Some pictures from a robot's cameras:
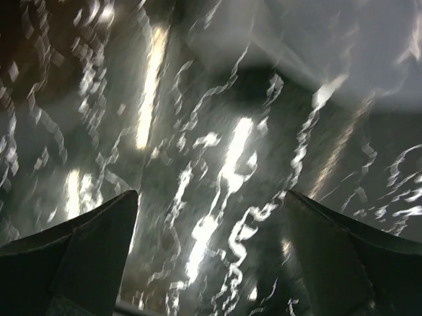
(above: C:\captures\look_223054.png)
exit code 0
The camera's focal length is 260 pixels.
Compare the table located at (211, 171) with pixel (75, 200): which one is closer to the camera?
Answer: table located at (211, 171)
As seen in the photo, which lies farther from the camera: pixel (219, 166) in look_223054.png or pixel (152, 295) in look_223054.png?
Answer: pixel (152, 295) in look_223054.png
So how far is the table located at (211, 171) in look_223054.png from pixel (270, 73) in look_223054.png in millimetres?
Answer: 100
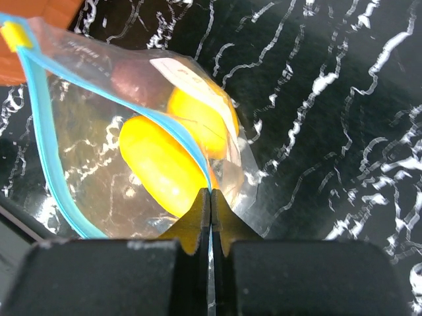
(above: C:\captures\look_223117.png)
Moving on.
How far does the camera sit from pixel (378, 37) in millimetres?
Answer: 254
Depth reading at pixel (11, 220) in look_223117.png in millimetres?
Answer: 387
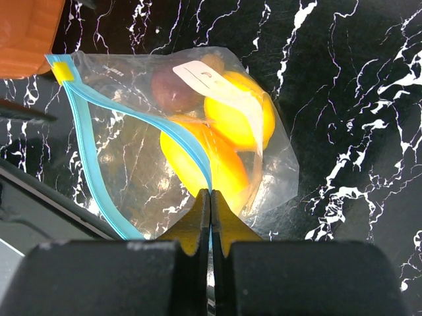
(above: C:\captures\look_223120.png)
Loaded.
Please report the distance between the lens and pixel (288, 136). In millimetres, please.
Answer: 294
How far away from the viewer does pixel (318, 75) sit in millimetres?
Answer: 271
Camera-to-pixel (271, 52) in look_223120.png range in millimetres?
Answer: 281
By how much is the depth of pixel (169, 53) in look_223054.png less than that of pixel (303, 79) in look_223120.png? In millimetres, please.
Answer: 79
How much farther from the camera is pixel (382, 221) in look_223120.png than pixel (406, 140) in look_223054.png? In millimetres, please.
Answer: 83
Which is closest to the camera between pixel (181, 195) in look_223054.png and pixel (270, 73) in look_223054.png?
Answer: pixel (270, 73) in look_223054.png
